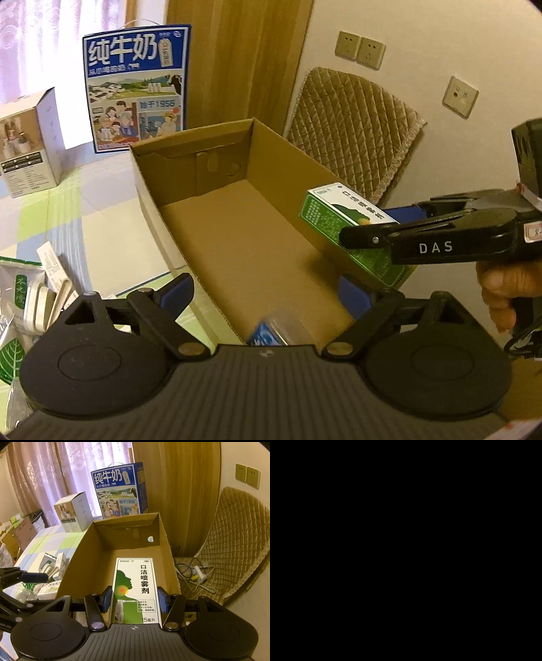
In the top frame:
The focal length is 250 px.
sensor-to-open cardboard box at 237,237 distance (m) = 0.383
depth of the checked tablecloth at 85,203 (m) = 0.370
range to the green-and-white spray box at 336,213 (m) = 0.209
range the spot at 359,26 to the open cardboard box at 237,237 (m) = 0.713
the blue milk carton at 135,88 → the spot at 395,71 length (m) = 0.658
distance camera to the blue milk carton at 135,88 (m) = 0.413
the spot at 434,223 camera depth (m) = 0.125
